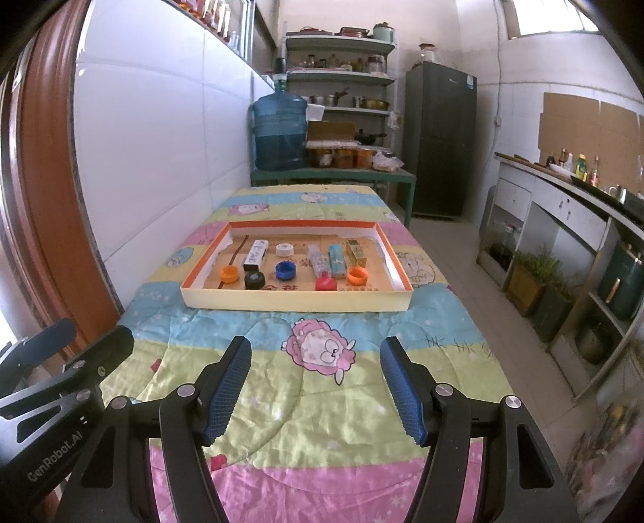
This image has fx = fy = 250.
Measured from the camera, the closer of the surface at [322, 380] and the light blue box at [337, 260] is the surface at [322, 380].
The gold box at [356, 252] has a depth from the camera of 0.394 meters.
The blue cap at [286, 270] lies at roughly 0.370 meters from the camera.
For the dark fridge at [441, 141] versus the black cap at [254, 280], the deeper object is the dark fridge.
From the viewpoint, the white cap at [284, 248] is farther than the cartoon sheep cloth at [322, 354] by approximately 0.157 meters.
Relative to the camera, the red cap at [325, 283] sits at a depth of 0.333 meters.
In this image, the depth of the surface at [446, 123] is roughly 1.620 meters.
